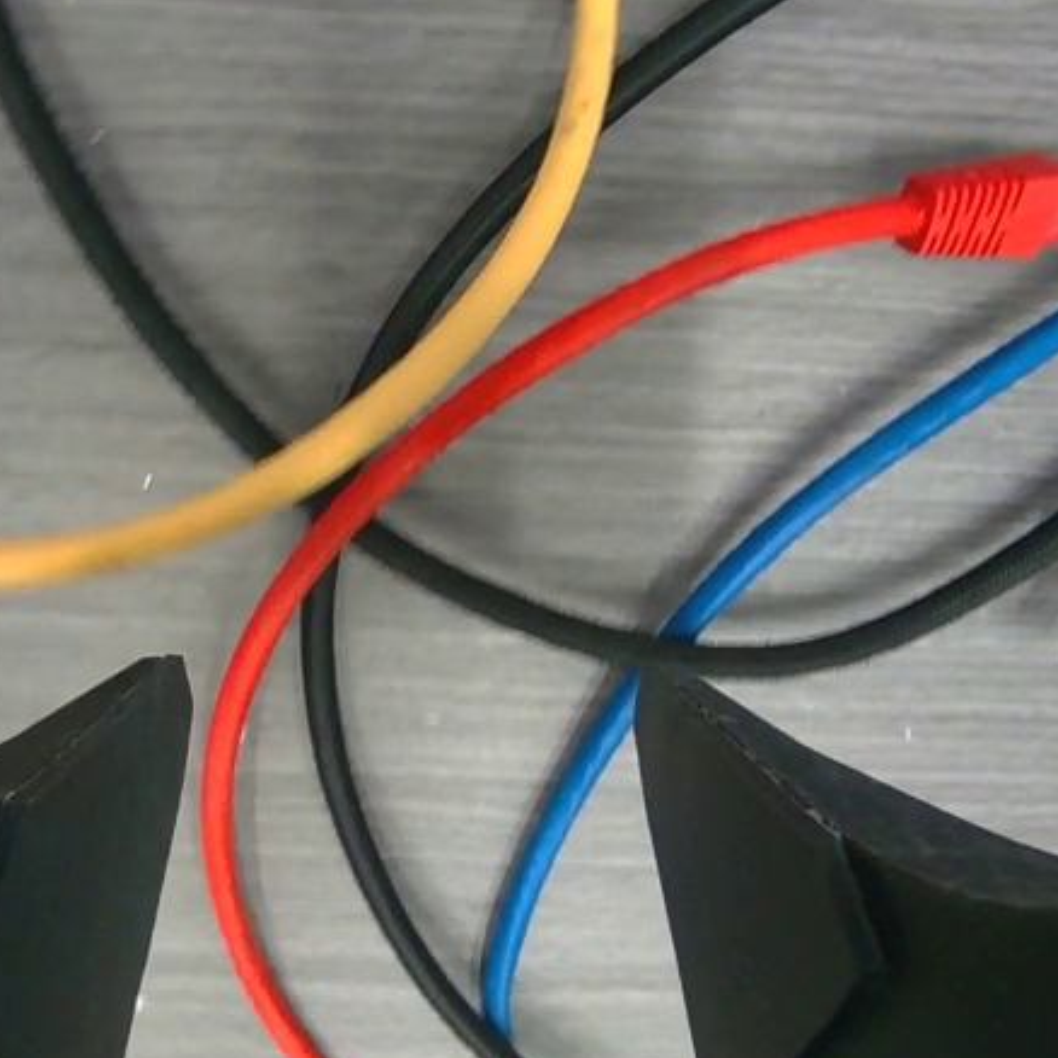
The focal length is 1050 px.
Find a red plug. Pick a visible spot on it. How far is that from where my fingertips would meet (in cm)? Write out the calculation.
Where the fingertips would meet: pixel (405, 682), depth: about 14.9 cm
Red plug: pixel (1013, 206), depth: about 15.0 cm
Forward = object depth - fingertip depth = 15.0 - 14.9 = 0.1 cm
Right of the fingertips: about 8.8 cm
Down from the fingertips: about -6.9 cm
Total distance = sqrt(forward^2 + right^2 + down^2) = sqrt(0.1^2 + 8.8^2 + (-6.9)^2) = 11.2 cm
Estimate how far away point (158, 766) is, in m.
0.132
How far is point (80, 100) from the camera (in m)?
0.158
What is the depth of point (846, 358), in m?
0.174
